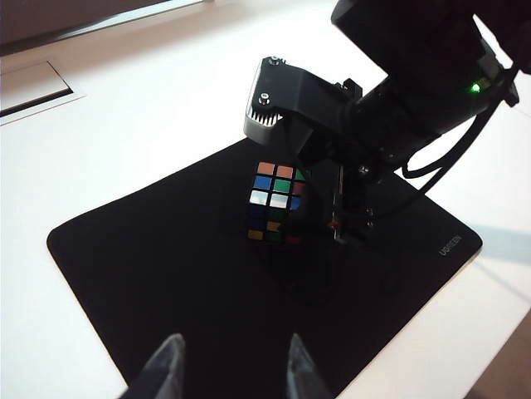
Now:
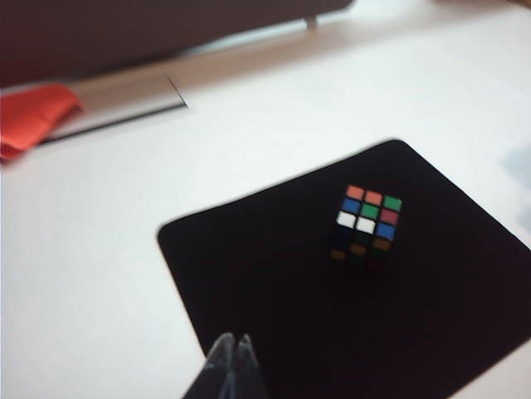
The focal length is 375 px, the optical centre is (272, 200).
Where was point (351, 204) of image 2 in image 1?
[263, 182]
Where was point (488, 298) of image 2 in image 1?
[403, 256]
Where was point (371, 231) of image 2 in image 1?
[284, 205]
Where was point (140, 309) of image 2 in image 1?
[35, 329]
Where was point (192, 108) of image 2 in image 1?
[79, 94]
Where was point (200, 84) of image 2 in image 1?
[87, 67]
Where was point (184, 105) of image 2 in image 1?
[70, 92]
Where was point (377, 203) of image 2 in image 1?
[289, 176]
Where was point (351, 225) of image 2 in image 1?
[264, 203]
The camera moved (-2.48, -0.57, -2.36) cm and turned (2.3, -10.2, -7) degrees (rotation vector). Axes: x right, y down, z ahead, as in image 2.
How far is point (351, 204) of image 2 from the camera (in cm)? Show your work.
Match in image 1: (263, 182)
Lens distortion: small
Corrected for the turn = (263, 182) rotated by (-2.3, 10.2, 7) degrees = (331, 200)
Parallax in x = 331 - 351 = -20 px
Pixels from centre = 331 - 272 = 59 px
Depth = (focal length × move right - pixels from centre × move ahead) / parallax = (375 × (-2.48) - 59 × (-2.36)) / (-20) = (-930 - (-139.24)) / (-20) = -790.76 / (-20) = 39.5 cm
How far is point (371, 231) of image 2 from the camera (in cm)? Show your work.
Match in image 1: (284, 205)
Lens distortion: small
Corrected for the turn = (284, 205) rotated by (-2.3, 10.2, 7) degrees = (350, 226)
Parallax in x = 350 - 371 = -21 px
Pixels from centre = 350 - 272 = 78 px
Depth = (focal length × move right - pixels from centre × move ahead) / parallax = (375 × (-2.48) - 78 × (-2.36)) / (-21) = (-930 - (-184.08)) / (-21) = -745.92 / (-21) = 35.5 cm
